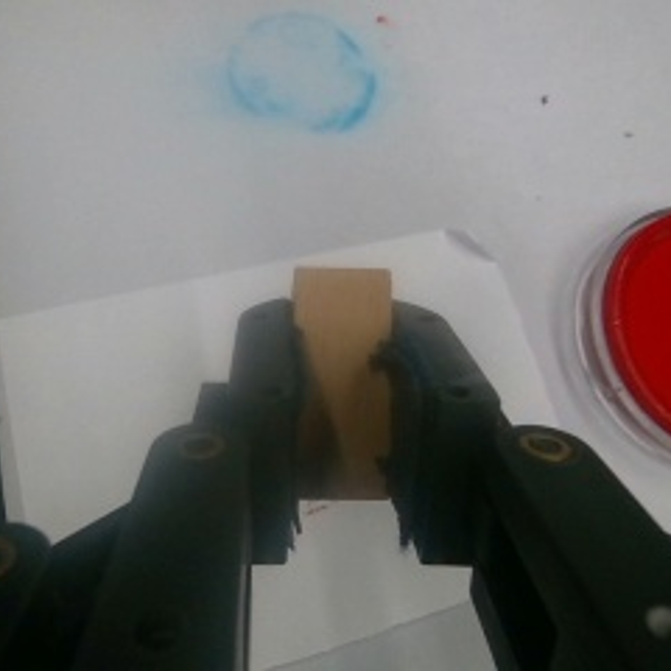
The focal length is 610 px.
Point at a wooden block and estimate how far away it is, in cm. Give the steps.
Position in the image: (339, 294)
Edges: (342, 269), (342, 499)
Apparent size = 499 − 269 = 230 px
Actual size ≈ 3.6 cm
Distance from the camera = focal length × actual size / apparent size = 610 × 3.6 / 230 = 9.5 cm
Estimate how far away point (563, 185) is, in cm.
19.7
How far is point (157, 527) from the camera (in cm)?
6.0
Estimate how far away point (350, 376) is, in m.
0.095
